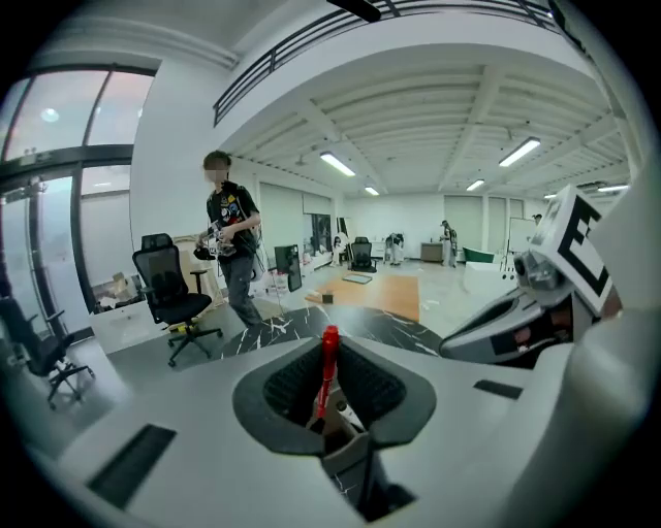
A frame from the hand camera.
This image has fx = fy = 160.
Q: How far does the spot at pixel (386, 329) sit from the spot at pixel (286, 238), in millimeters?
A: 4225
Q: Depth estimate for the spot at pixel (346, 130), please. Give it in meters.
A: 2.032
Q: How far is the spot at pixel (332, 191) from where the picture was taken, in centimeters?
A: 601.6
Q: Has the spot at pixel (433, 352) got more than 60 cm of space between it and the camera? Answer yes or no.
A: no
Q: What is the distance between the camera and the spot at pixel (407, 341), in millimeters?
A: 471
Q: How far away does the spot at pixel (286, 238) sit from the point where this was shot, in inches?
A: 173.7
